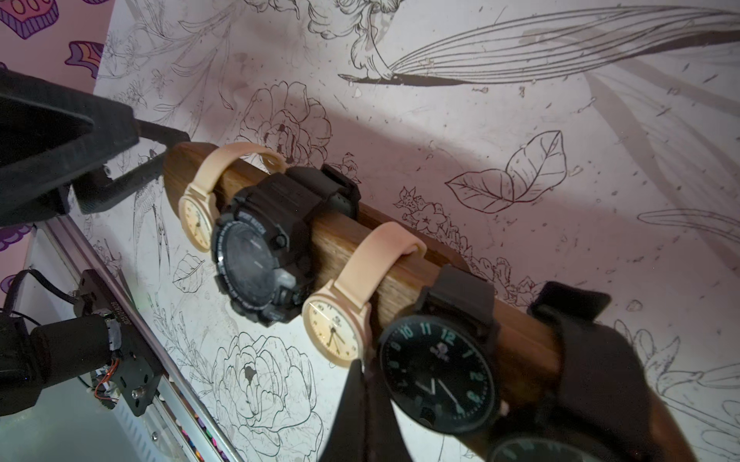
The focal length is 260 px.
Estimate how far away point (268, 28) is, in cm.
23.8
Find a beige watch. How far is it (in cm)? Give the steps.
Pixel: (337, 307)
Edges: (321, 352), (396, 222)
Apparent size = √((396 − 321)² + (352 − 222)²) = 150 px
Actual size ≈ 5.9 cm
Depth = focal length × actual size ÷ apparent size = 260 × 5.9 ÷ 150 = 10.2 cm
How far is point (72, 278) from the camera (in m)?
0.400
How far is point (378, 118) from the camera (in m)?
0.193
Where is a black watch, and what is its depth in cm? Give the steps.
Pixel: (260, 239)
Edges: (227, 205), (310, 255)
Apparent size = √((310 − 227)² + (255 − 205)²) = 97 px
Actual size ≈ 4.0 cm
Depth = focal length × actual size ÷ apparent size = 260 × 4.0 ÷ 97 = 10.7 cm
